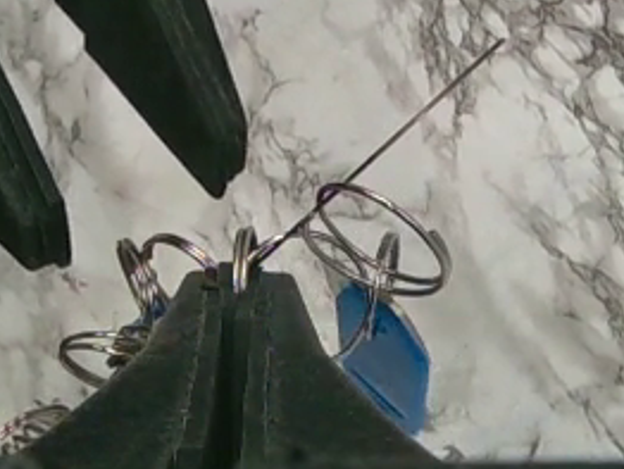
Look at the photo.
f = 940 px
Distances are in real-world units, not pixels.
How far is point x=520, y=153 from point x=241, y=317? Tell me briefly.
About 37.6 centimetres, straight-line.
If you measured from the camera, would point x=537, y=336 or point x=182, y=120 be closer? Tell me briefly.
Point x=182, y=120 is closer to the camera.
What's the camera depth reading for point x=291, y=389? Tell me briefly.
Looks like 9.3 centimetres.
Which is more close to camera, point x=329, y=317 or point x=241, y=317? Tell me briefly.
Should be point x=241, y=317.
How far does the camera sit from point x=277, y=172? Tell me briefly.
48.0 centimetres or so.
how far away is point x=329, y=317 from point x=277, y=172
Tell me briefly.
Just about 8.4 centimetres.
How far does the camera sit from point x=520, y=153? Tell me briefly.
Somewhere near 47.4 centimetres.
